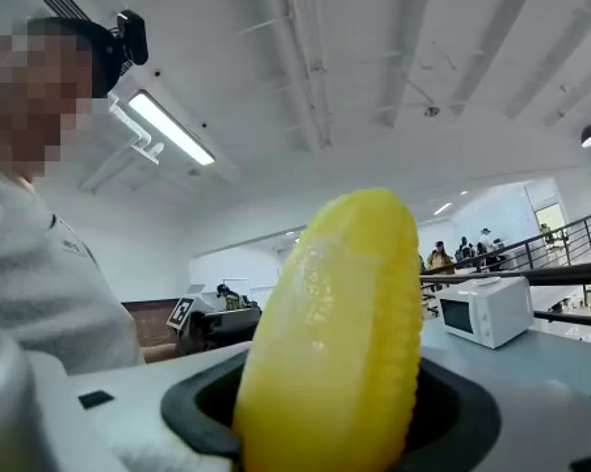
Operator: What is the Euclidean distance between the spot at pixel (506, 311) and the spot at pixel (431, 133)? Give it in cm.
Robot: 360
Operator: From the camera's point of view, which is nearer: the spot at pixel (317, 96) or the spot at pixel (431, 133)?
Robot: spot at pixel (317, 96)
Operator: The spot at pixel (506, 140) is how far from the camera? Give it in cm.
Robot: 247
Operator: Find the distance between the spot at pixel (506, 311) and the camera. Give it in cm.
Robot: 50
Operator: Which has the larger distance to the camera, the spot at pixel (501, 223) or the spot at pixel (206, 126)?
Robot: spot at pixel (501, 223)
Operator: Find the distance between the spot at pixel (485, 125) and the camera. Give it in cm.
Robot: 263
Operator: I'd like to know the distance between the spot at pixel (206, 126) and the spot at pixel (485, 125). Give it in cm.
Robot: 505
